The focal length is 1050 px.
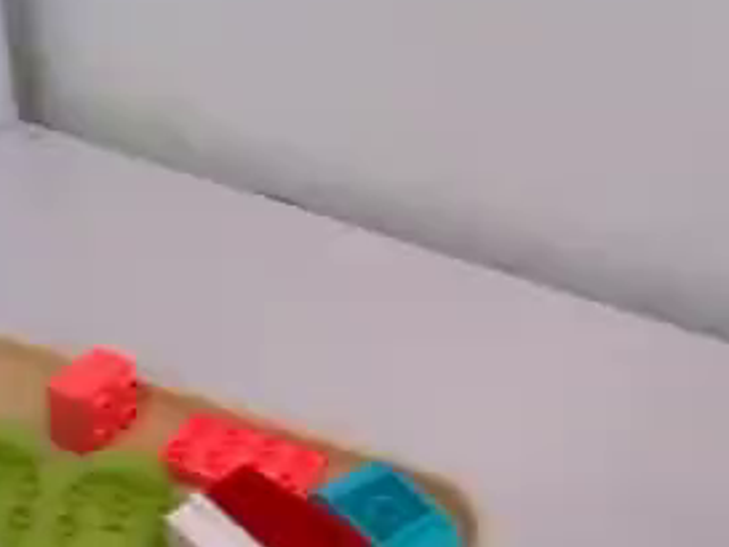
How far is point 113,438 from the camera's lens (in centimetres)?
47.1

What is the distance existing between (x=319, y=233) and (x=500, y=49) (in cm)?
15.3

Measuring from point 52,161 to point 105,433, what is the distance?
0.268 m

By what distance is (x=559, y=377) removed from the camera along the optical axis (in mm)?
531

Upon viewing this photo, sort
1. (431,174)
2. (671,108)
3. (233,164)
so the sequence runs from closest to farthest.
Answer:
1. (671,108)
2. (431,174)
3. (233,164)

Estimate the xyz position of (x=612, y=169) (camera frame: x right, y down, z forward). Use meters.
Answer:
(0.141, -0.059, 0.579)

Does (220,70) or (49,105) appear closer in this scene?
(220,70)

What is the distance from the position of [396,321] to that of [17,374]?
0.184 metres

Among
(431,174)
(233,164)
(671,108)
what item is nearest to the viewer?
(671,108)

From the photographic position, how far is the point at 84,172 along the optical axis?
67.4cm

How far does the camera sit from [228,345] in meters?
0.539

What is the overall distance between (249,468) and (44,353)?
139 mm

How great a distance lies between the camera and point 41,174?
26.27 inches

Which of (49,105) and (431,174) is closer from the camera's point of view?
(431,174)

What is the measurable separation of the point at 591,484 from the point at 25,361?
26.8 centimetres

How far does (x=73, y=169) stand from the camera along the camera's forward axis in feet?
2.219

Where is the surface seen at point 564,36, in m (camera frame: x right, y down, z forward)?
(0.108, -0.128, 0.555)

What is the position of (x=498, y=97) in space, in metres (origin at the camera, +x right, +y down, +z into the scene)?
(0.077, -0.100, 0.590)

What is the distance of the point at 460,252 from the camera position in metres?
0.652

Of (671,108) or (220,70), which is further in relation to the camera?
(220,70)

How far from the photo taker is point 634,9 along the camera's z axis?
531mm

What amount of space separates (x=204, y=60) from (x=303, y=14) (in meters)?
0.080

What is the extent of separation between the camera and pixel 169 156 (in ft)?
2.361
